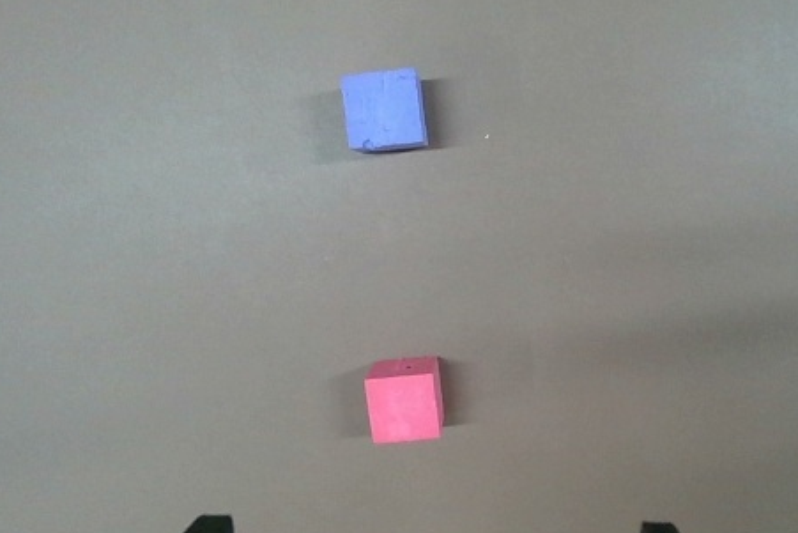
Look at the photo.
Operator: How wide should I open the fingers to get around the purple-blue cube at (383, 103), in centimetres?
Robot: Best guess: 6.3 cm.
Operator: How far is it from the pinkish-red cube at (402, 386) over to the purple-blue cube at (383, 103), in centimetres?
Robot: ~23.6 cm
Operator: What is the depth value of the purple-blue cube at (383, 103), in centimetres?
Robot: The depth is 55.3 cm.
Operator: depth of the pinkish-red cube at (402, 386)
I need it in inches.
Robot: Around 23.2 in.
